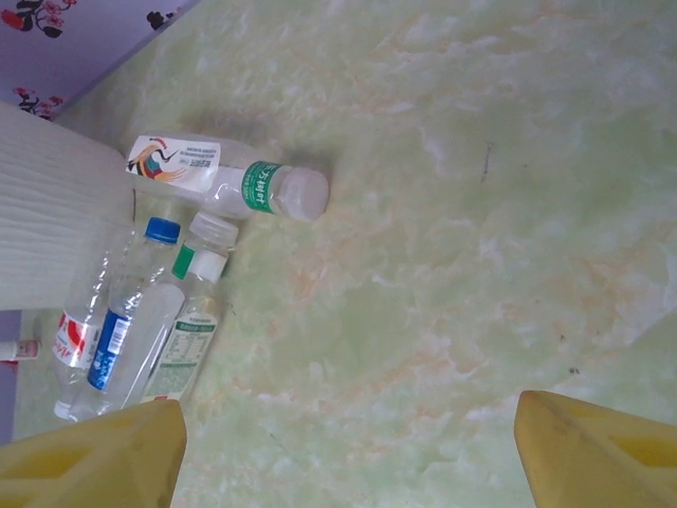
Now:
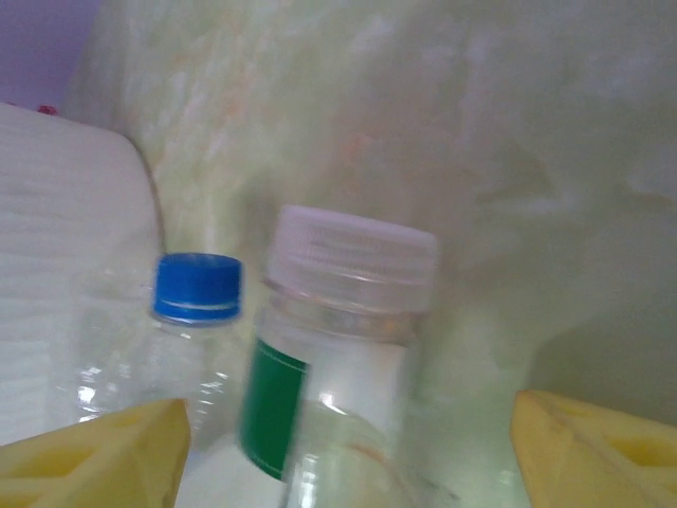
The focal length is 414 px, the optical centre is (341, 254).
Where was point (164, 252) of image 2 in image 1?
[140, 215]
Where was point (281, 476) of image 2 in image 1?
[183, 278]
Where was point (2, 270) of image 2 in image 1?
[69, 208]
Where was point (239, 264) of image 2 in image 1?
[180, 226]
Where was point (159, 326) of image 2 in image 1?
[146, 242]
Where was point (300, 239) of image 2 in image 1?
[199, 221]
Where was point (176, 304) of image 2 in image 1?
[155, 235]
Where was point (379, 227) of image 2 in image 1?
[219, 222]
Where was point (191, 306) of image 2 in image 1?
[161, 236]
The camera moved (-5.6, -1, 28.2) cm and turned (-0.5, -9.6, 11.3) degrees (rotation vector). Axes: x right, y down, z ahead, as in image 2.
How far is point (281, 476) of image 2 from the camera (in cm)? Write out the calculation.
In image 1: (183, 278)
Lens distortion: small
With the camera's turn undone = (183, 278) rotated by (0.5, 9.6, -11.3) degrees = (265, 296)
Parallax in y = 296 - 476 = -180 px
Pixels from centre = 296 - 254 = 42 px
Depth = (focal length * move down - pixels from centre * move ahead) / parallax = (414 * (-1) - 42 * 28.2) / (-180) = (-414 - 1184.4) / (-180) = -1598.4 / (-180) = 8.9 cm
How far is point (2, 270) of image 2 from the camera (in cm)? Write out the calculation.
In image 1: (69, 208)
Lens distortion: small
With the camera's turn undone = (69, 208) rotated by (0.5, 9.6, -11.3) degrees = (155, 252)
Parallax in x = 155 - 2 = 153 px
Pixels from centre = 155 - 341 = -186 px
Depth = (focal length * move right - pixels from centre * move ahead) / parallax = (414 * (-5.6) - (-186) * 28.2) / 153 = (-2318.4 - (-5245.2)) / 153 = 2926.8 / 153 = 19.1 cm
